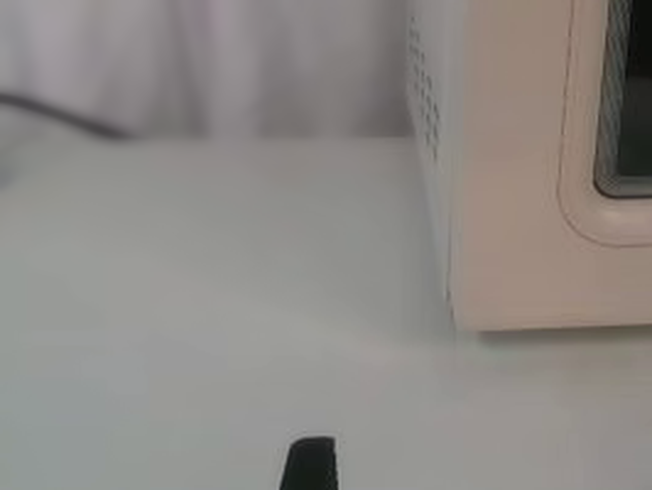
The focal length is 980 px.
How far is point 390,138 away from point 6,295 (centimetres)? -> 26.2 centimeters
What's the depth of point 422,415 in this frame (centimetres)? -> 37.9 centimeters
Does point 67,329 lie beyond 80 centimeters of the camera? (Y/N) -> N
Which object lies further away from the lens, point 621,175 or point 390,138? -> Point 390,138
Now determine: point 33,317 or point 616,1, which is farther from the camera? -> Point 33,317
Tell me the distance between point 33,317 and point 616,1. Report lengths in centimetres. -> 28.9 centimeters
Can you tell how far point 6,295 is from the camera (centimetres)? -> 47.9 centimeters
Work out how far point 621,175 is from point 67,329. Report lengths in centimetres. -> 24.7 centimeters
